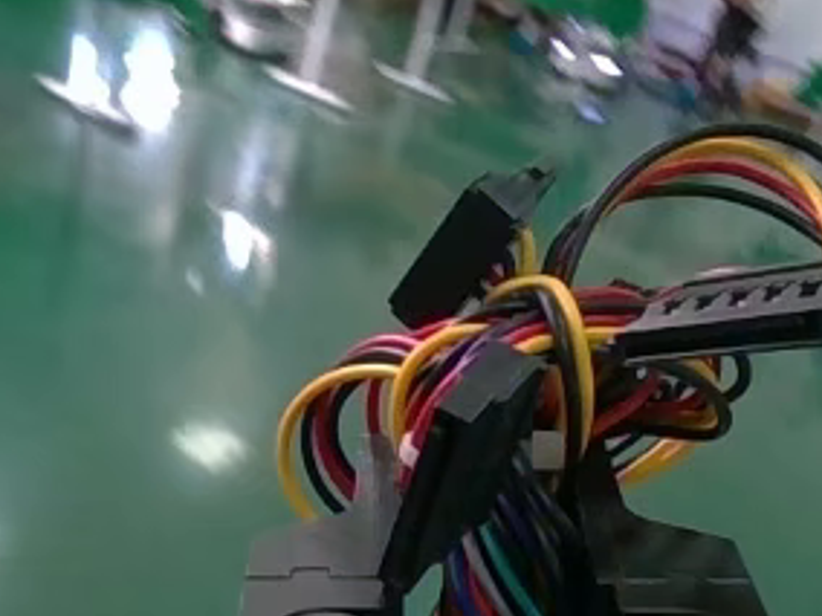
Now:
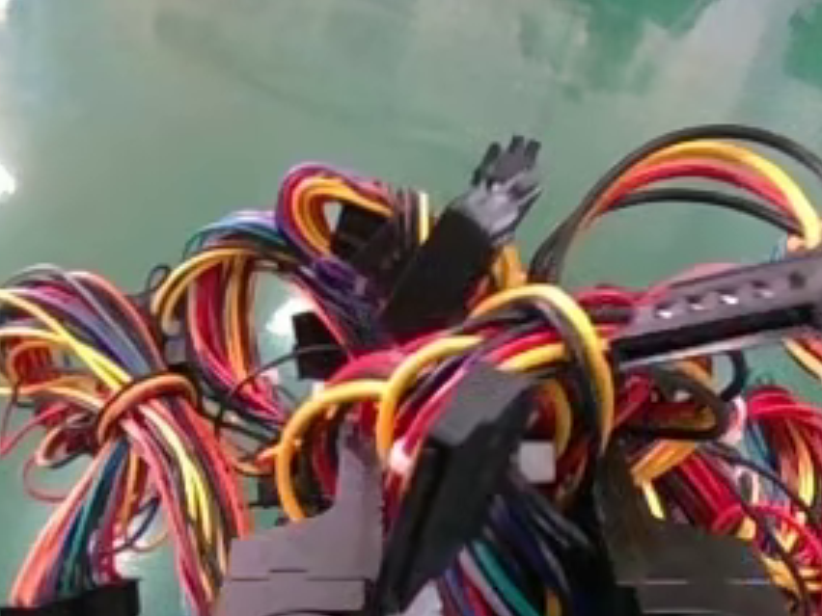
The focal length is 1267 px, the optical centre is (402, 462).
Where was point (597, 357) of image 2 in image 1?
on the gripper
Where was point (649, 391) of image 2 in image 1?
on the gripper
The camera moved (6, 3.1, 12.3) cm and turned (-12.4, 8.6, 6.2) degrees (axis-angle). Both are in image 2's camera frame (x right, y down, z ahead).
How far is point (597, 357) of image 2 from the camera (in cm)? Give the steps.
In image 1: it moves with the camera, so can't triangulate
Depth ≈ 14.6 cm
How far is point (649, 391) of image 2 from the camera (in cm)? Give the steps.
In image 1: it moves with the camera, so can't triangulate
Depth ≈ 15.7 cm
